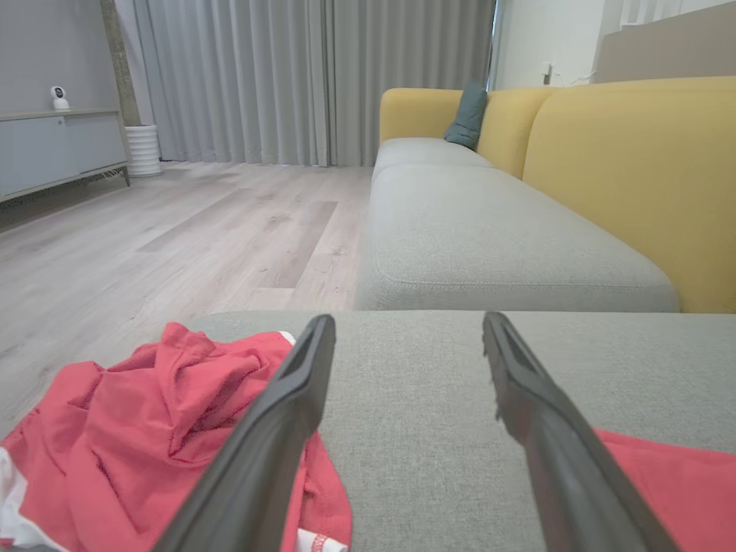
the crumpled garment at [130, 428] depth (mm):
234
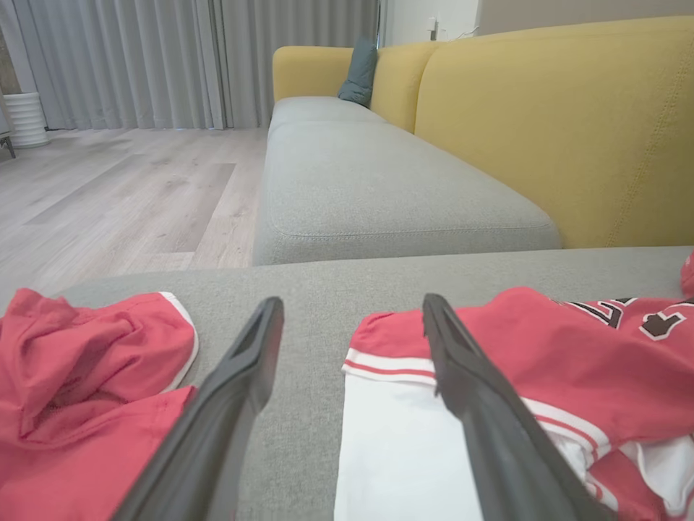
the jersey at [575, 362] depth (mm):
204
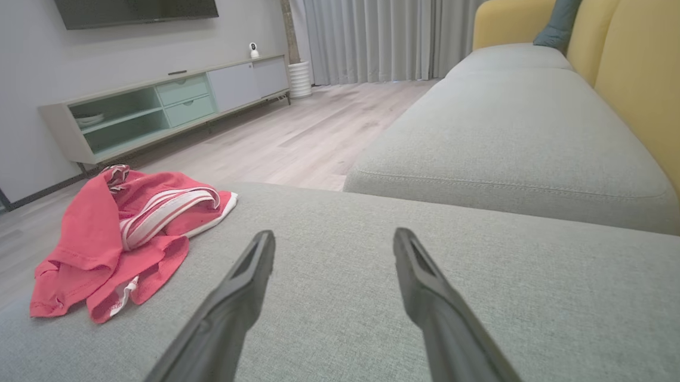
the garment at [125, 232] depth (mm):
346
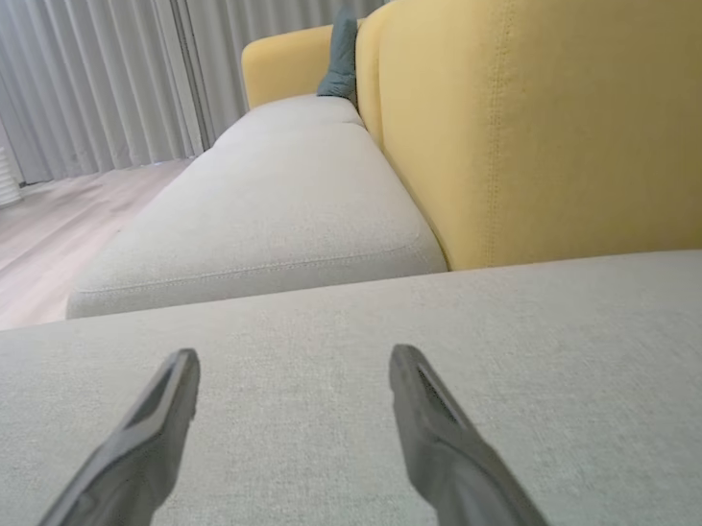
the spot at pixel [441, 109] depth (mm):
696
